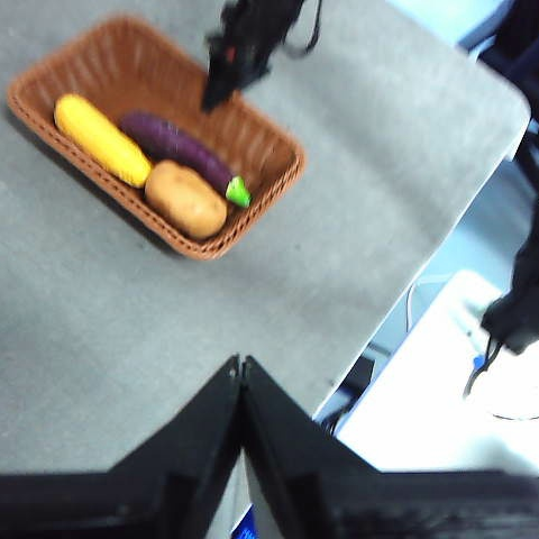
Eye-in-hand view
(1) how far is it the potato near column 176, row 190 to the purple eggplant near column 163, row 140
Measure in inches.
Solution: 2.6
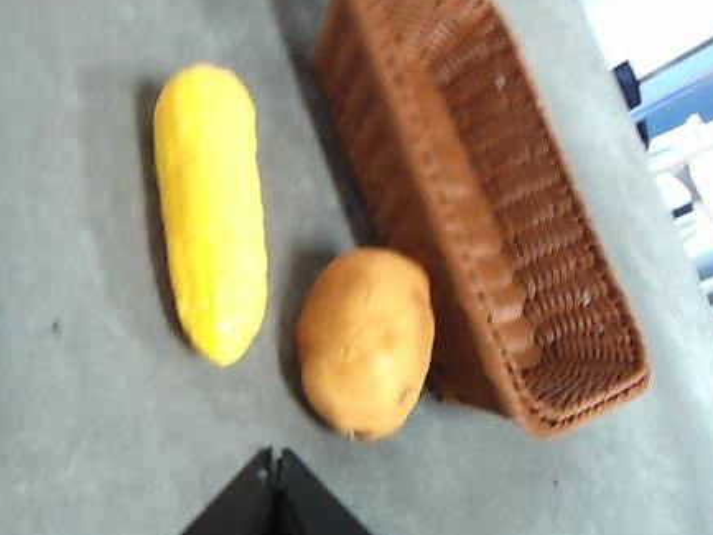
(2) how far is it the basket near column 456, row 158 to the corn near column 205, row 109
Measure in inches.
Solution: 11.0
